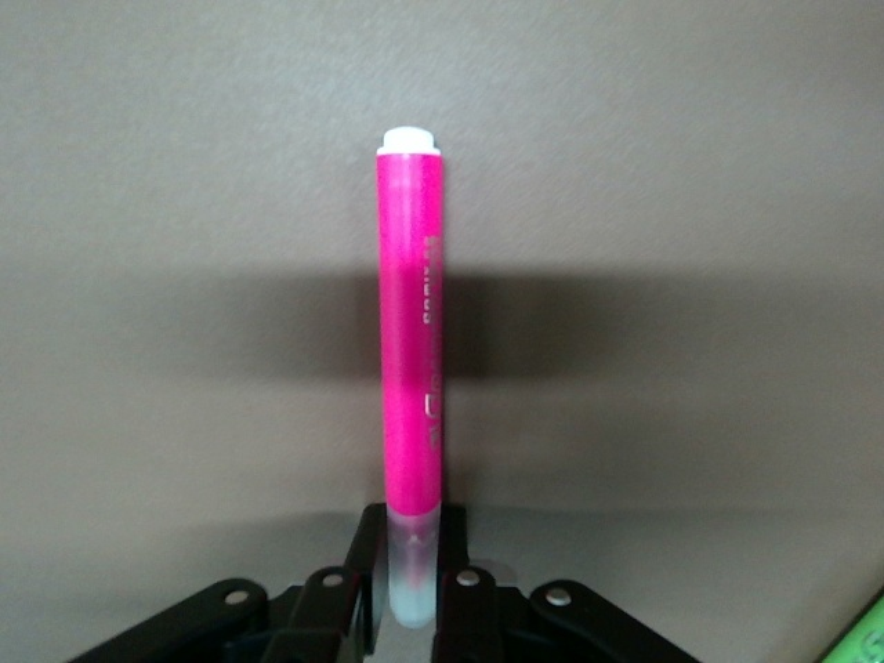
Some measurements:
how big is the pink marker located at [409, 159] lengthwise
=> 5.0 in
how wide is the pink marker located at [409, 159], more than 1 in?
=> Nope
